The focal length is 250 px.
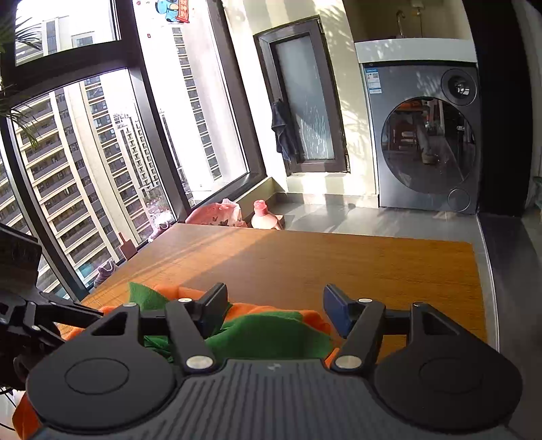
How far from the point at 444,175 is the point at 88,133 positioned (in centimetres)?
176.0

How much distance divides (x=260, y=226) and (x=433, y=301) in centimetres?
95.3

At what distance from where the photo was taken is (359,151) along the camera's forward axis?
1344 millimetres

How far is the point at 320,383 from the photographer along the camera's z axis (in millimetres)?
49

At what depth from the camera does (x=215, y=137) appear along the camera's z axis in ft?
5.686

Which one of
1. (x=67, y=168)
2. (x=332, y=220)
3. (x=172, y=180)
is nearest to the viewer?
(x=67, y=168)

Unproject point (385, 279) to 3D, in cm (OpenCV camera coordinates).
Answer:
(13.1, 5.9, 27.3)

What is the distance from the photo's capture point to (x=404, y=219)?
126.7 cm

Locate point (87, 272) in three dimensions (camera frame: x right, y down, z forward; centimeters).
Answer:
(-84.7, 19.4, 90.6)

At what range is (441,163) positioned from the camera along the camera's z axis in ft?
3.490

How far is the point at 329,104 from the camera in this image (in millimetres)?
1295

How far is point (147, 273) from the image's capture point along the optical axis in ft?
1.333

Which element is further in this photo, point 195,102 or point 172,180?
point 195,102

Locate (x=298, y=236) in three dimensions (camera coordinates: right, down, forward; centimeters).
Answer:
(3.8, 1.0, 39.8)

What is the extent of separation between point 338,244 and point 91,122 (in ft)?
3.838

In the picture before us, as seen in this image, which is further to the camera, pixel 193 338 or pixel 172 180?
pixel 172 180

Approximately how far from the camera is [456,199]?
111.1 cm

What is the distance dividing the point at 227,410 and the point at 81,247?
1215 mm

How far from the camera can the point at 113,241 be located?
1.040m

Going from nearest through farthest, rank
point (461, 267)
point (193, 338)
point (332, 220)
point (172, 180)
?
point (193, 338), point (461, 267), point (172, 180), point (332, 220)

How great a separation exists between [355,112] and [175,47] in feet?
3.691

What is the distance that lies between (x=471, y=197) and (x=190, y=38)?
6.359 feet
